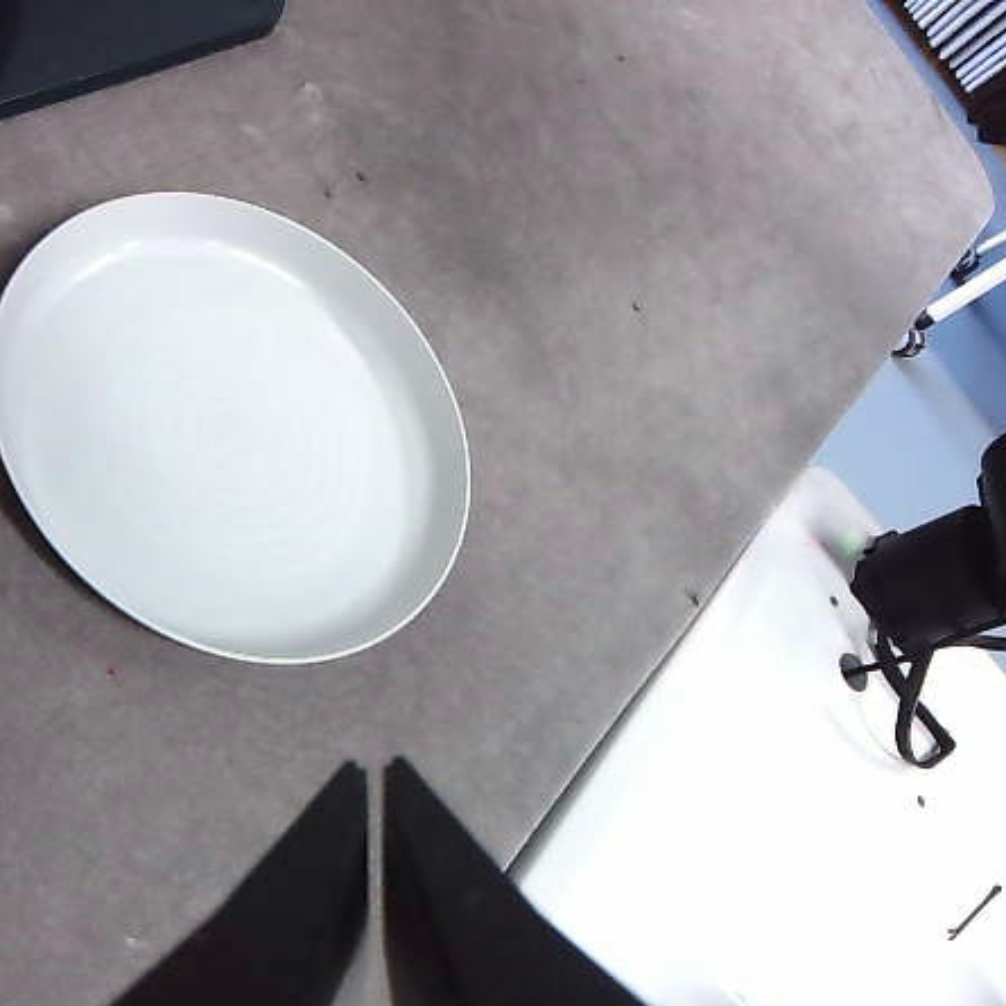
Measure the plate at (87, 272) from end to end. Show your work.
True size: about 18.7 cm
Edge pixels: (41, 242), (415, 616)
Apparent size = sqrt((415 - 41)^2 + (616 - 242)^2) = 529 px
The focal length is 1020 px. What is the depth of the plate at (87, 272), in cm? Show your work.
Depth = focal length * true size / apparent size = 1020 * 18.7 / 529 = 36.1 cm
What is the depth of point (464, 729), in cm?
39.3
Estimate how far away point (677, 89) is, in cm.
64.5
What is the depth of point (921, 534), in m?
0.54
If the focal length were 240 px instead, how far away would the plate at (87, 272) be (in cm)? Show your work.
Depth = focal length * true size / apparent size = 240 * 18.7 / 529 = 8.5 cm
